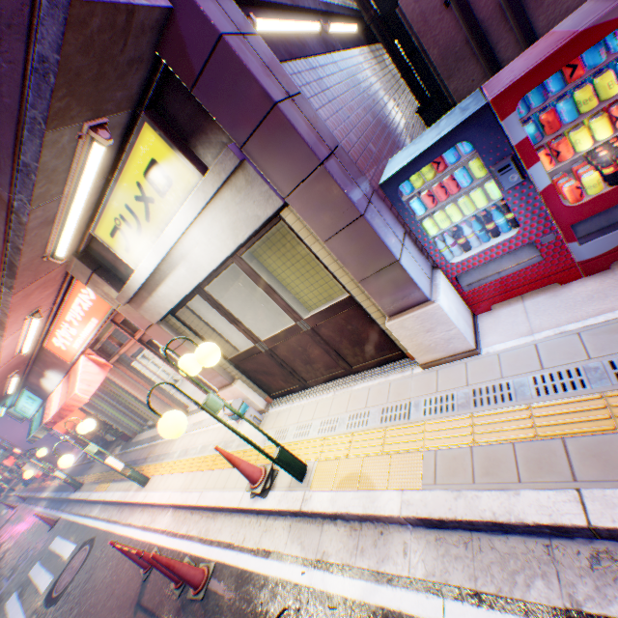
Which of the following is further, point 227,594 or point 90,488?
point 90,488

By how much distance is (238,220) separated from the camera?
3.34 meters

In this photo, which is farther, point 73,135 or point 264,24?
point 264,24

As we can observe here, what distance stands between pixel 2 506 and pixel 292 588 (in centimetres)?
4670

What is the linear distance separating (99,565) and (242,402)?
530 centimetres

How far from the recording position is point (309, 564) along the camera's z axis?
334 centimetres

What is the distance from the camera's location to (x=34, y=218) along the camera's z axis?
311 cm

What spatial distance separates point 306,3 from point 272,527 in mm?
7219

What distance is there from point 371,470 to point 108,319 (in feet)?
18.1

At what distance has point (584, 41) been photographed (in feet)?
7.14

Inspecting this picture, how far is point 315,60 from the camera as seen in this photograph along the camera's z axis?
3.99 m

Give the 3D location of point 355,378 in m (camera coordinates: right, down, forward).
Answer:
(0.71, 1.05, 4.70)

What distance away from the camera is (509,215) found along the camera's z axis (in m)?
3.19

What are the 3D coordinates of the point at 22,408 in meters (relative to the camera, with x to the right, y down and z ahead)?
(-12.12, 4.23, 13.08)

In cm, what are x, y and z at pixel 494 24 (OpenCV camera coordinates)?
(314, -481, 523)

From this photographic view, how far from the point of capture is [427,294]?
128 inches

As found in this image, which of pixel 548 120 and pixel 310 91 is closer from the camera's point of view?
pixel 548 120

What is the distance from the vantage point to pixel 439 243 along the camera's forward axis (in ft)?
11.9

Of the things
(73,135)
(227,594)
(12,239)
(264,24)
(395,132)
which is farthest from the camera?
(395,132)

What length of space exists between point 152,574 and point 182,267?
5.24m

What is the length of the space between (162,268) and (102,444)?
14294 mm

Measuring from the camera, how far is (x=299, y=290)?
7.93 metres

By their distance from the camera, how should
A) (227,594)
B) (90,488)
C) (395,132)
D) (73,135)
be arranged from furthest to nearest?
(90,488), (395,132), (227,594), (73,135)
